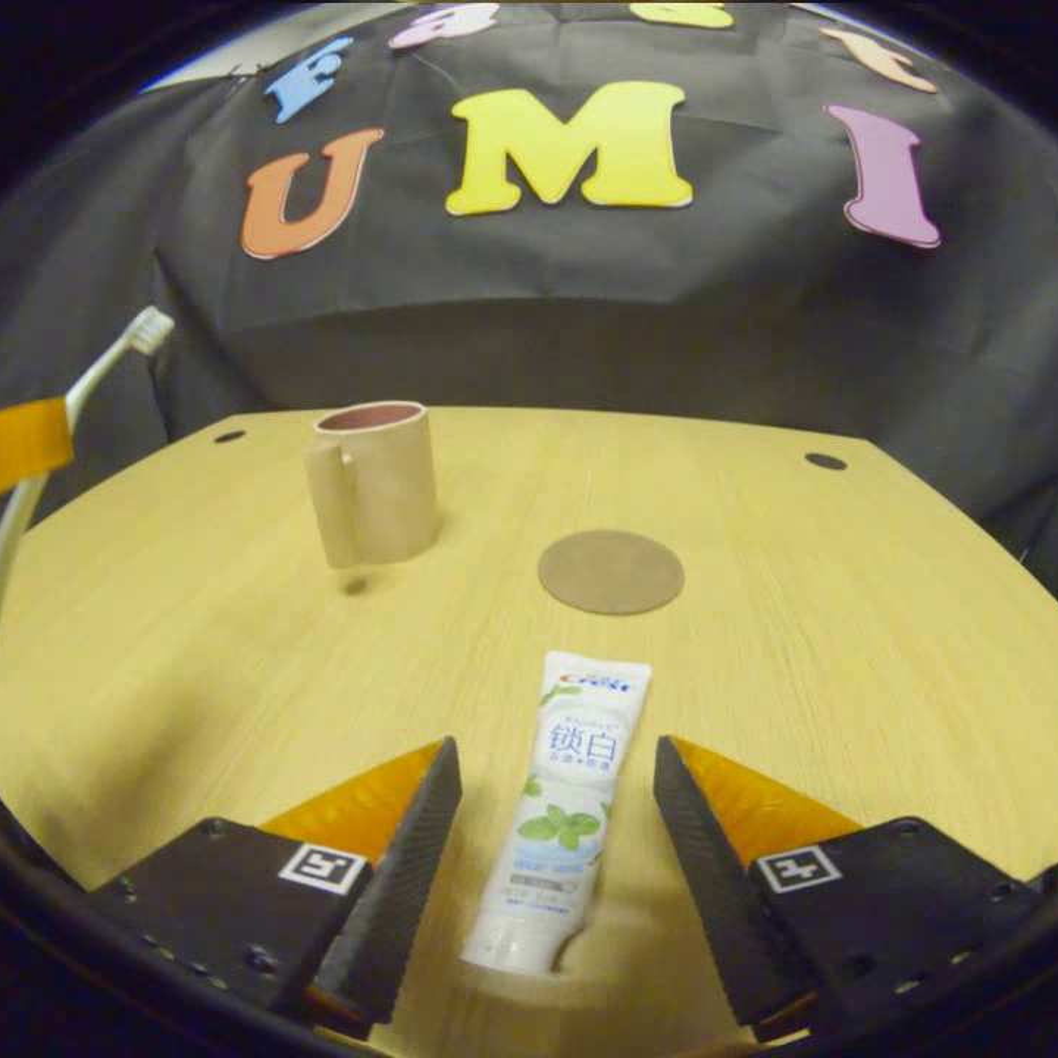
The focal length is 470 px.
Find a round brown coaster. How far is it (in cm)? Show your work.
Location: (610, 573)
Opposite edges: (538, 572), (684, 572)
Apparent size = 684 − 538 = 146 px
True size ≈ 9.6 cm
Distance = focal length × true size ÷ apparent size = 470 × 9.6 ÷ 146 = 30.9 cm
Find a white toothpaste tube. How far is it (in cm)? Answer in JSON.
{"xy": [566, 788], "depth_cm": 14.8}
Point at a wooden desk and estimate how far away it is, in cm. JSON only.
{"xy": [870, 661], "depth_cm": 22.3}
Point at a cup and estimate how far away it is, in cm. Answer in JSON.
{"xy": [372, 481], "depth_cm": 27.2}
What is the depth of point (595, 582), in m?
0.29
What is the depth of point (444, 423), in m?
0.59
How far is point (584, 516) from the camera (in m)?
0.37
